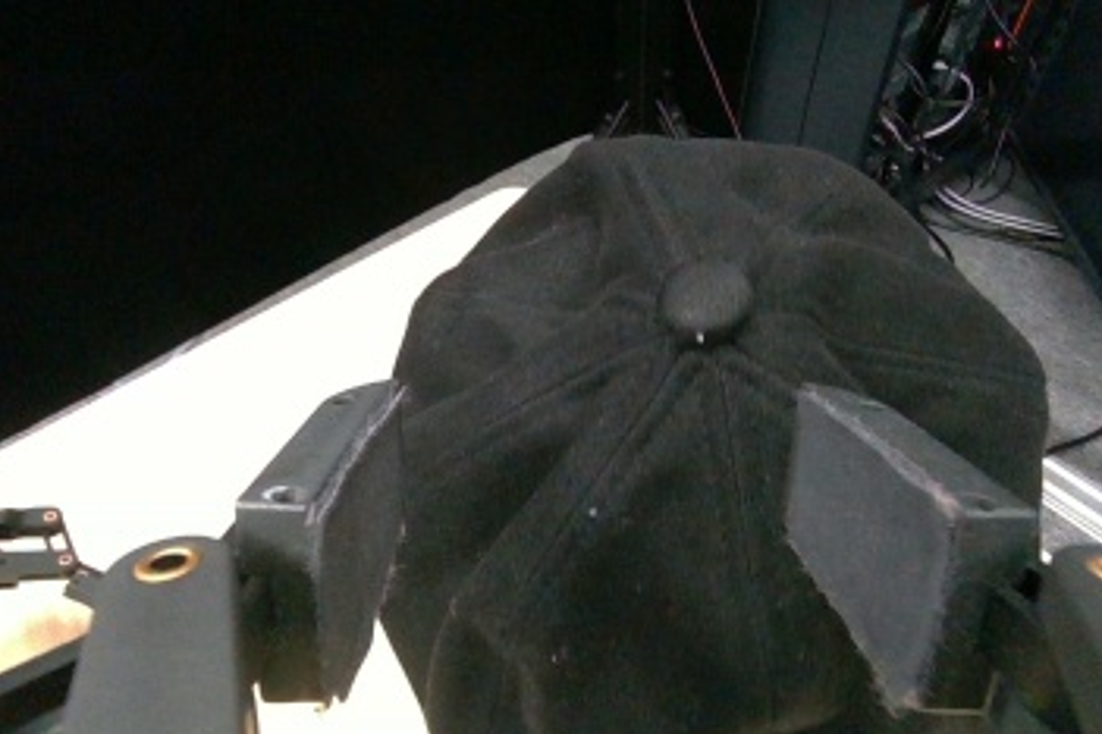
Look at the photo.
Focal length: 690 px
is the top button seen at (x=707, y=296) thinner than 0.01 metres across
No

